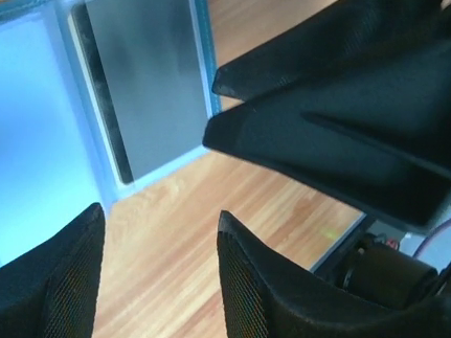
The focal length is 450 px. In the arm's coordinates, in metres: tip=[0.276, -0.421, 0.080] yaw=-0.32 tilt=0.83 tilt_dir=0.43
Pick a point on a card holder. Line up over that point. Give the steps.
Card holder: pixel (20, 111)
Going straight down, the gripper lands at: (78, 166)
Error right in the picture ≈ -0.024 m
Error up in the picture ≈ 0.027 m
Picture right, in the arm's axes = (cos(yaw), sin(yaw)) = (cos(-0.32), sin(-0.32)) = (0.949, -0.315)
Picture up, in the arm's axes = (-sin(yaw), cos(yaw)) = (0.315, 0.949)
Move = error right × picture right + error up × picture up = -0.024 × (0.949, -0.315) + 0.027 × (0.315, 0.949) = (-0.014, 0.033) m
Goal = tip + move = (0.276, -0.421) + (-0.014, 0.033) = (0.262, -0.388) m
Distance to move = √((-0.014)² + 0.033²) = 0.036 m
Lined up to begin with (within 0.02 m)? 0.036 ≥ 0.02, so no
